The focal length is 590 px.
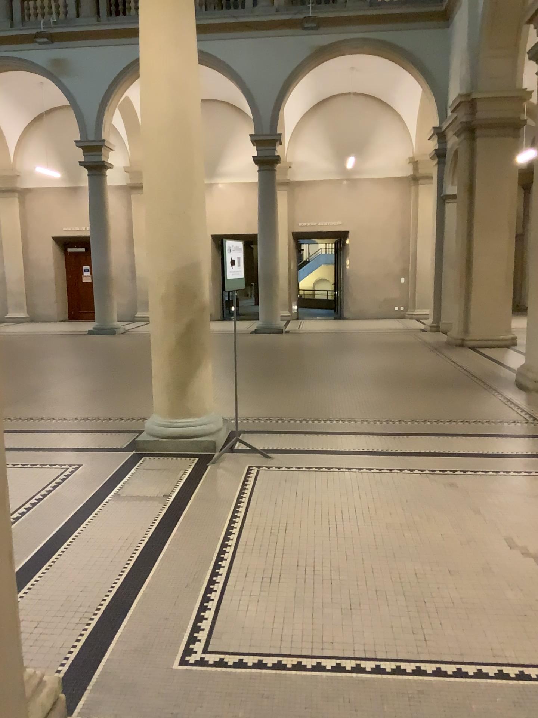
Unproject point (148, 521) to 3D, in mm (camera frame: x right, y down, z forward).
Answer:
(-749, 1070, 3732)

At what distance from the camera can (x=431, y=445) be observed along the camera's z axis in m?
5.00

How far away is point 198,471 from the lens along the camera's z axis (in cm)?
466

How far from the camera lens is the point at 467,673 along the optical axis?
91.1 inches

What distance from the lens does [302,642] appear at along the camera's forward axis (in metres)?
2.51

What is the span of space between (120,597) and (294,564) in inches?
35.9

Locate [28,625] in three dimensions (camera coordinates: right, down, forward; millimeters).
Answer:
(-1065, 1217, 2641)

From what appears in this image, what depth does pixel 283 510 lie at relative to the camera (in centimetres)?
389

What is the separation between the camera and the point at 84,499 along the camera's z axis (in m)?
4.07

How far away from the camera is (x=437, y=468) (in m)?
4.59

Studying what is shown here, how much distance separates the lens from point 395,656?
2412 mm

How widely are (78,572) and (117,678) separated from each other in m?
0.91

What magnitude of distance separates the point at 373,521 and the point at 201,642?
4.93 feet

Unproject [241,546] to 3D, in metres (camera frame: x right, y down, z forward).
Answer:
(-0.15, 1.11, 3.39)

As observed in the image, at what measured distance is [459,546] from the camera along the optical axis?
334 centimetres
